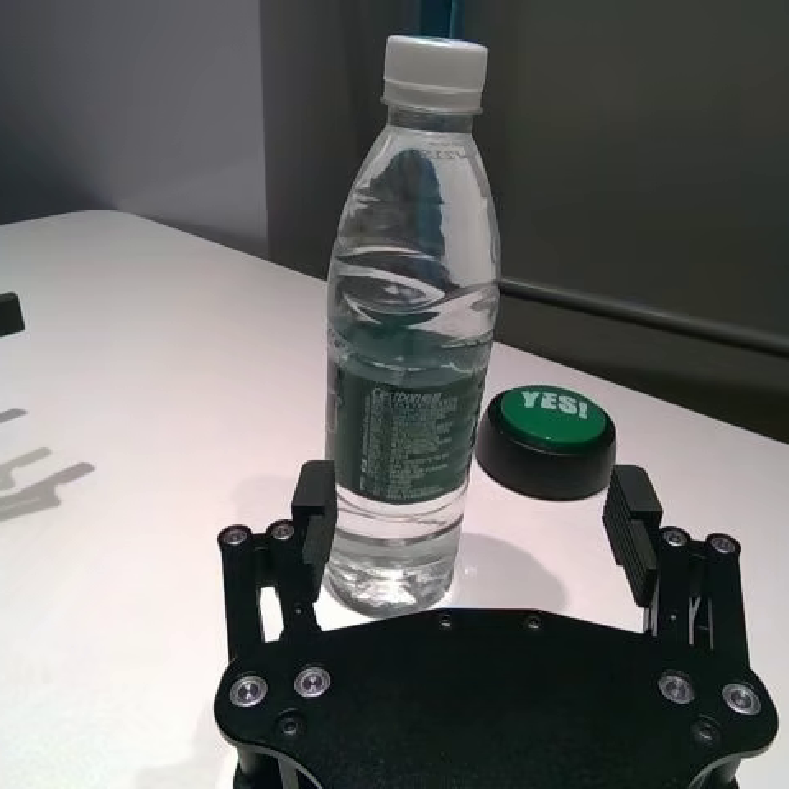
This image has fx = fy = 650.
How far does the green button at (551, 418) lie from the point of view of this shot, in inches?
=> 15.3
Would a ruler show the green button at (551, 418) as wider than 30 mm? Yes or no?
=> Yes
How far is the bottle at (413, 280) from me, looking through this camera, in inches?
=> 8.7
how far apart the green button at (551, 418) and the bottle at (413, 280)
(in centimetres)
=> 19.4
